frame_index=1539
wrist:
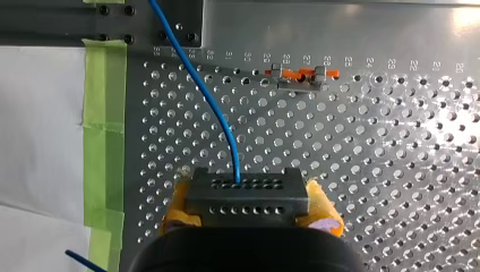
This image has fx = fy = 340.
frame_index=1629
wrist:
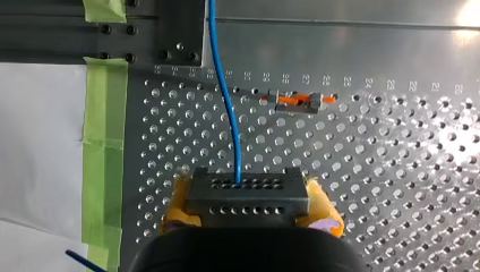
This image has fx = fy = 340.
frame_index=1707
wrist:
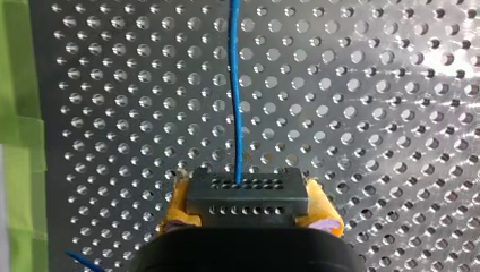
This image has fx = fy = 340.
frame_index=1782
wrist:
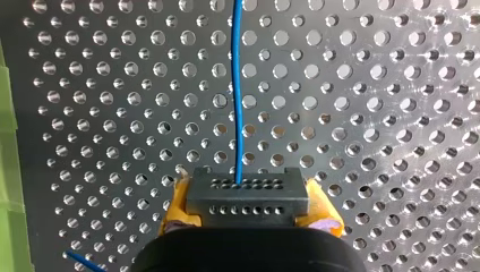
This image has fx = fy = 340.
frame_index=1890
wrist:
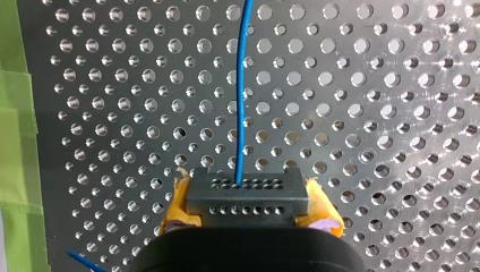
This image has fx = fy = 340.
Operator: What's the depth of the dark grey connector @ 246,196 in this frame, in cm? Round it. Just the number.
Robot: 11
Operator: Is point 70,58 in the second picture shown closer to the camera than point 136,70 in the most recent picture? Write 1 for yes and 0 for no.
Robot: 0
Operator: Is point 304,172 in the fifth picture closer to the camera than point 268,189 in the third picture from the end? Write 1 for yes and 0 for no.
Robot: 0
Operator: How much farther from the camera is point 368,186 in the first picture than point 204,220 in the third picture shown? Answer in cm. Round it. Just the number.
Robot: 23
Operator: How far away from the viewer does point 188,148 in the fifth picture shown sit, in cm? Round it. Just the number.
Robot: 25
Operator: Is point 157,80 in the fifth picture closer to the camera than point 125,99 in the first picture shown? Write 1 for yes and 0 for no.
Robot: 1
